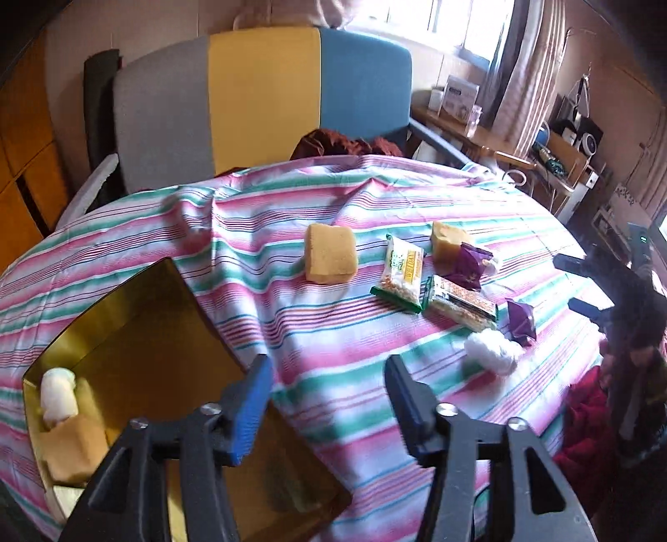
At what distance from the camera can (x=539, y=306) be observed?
12.45 inches

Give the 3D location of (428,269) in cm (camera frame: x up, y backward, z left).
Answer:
(3.0, -33.3, -13.8)

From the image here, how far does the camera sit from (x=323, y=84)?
2.180 feet

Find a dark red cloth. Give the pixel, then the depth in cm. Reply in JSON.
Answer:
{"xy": [338, 144], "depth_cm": 58.4}

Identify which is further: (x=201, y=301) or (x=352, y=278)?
(x=352, y=278)

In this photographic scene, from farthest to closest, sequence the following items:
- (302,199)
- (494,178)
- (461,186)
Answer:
1. (494,178)
2. (461,186)
3. (302,199)

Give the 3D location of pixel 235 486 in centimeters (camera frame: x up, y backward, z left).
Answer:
(-16.6, -16.0, 7.9)

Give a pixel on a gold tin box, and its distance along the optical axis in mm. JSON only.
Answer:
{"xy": [138, 334], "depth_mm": 228}

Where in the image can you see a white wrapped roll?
[58, 394]

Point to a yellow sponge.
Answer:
(73, 444)

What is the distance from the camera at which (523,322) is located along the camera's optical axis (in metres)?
0.26

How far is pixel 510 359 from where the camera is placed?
22.0 cm

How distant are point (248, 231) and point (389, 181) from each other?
27.1cm

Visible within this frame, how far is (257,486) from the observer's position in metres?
0.16

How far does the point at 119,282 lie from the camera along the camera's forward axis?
26.5cm

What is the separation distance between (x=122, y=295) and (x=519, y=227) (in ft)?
2.35

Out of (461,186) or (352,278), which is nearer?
(352,278)

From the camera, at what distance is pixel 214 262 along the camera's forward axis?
10.76 inches

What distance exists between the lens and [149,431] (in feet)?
0.20

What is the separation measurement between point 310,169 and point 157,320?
343 mm

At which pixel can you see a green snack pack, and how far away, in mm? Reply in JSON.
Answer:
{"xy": [401, 273], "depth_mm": 289}

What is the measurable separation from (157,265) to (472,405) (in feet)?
1.18
